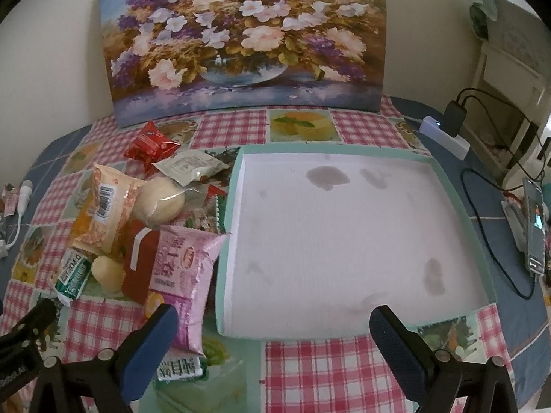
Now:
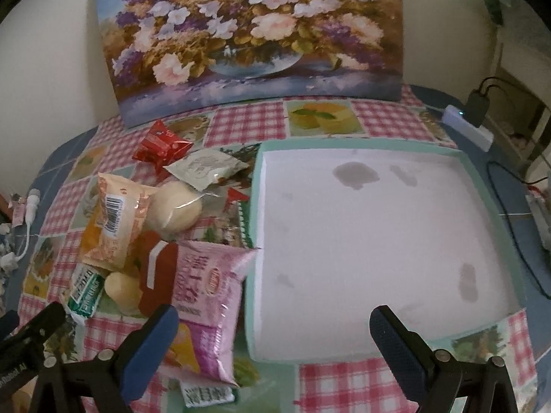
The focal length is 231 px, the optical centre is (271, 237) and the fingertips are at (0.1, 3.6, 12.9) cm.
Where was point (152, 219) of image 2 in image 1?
[138, 210]
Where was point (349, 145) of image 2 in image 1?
[324, 150]
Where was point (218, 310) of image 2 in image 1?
[190, 282]
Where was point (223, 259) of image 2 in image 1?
[198, 240]
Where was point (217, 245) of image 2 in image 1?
[194, 230]
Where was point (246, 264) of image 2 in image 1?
[218, 246]
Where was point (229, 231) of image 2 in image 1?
[206, 219]
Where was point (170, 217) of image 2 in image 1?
[155, 208]
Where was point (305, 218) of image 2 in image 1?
[277, 213]
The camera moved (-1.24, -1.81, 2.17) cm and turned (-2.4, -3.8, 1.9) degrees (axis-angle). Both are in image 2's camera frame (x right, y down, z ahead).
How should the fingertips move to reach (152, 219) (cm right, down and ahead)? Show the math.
Same point in image 1: (138, 210)
Lens distortion: too large to triangulate
Depth by eye: about 20.7 cm
Right of the camera: about -11.9 cm
Down from the camera: about -1.8 cm
Offset = (right, down, depth) - fingertips = (-11.9, -1.8, 20.7) - (0.1, 3.6, 12.9) = (-12.0, -5.4, 7.8) cm
Between the fingers? no
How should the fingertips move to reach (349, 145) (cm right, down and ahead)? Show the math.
Same point in image 1: (324, 150)
Lens distortion: too large to triangulate
Depth by eye: about 25.7 cm
Right of the camera: about 9.5 cm
Down from the camera: about -11.4 cm
Offset = (right, down, depth) - fingertips = (9.5, -11.4, 25.7) - (0.1, 3.6, 12.9) = (9.4, -15.0, 12.8) cm
Between the fingers? no
